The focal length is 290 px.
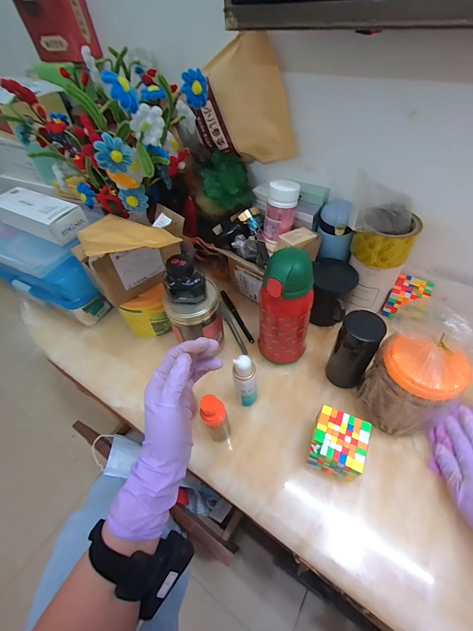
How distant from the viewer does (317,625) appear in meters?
0.61

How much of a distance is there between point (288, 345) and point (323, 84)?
0.40 m

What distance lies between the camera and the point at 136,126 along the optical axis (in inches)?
14.86

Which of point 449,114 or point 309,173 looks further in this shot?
point 309,173

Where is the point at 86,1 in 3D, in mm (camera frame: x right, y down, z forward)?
(-266, -556, 506)

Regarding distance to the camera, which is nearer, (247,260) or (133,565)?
(133,565)

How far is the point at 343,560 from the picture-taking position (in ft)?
1.09

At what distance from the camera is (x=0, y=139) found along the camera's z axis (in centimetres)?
59.3

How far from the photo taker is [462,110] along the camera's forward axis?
0.38 metres

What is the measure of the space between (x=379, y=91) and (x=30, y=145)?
570 millimetres

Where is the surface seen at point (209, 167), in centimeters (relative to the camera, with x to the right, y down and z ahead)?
(-4.8, -26.6, 51.5)

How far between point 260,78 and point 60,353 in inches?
23.74

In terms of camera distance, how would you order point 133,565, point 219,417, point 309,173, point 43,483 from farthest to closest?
point 43,483 → point 309,173 → point 219,417 → point 133,565

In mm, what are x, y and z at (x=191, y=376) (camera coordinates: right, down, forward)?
(-56, 75, 352)

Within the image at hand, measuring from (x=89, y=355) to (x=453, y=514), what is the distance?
62.6cm

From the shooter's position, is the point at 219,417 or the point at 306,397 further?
the point at 306,397

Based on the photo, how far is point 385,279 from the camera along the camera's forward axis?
0.51 meters

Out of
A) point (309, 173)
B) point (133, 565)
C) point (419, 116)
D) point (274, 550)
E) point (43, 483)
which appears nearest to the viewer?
point (133, 565)

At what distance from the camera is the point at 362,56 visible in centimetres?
40.2

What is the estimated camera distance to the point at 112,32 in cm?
55.6

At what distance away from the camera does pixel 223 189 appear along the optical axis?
1.654 feet

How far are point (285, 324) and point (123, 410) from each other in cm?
30.1

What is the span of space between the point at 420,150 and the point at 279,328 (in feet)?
1.15
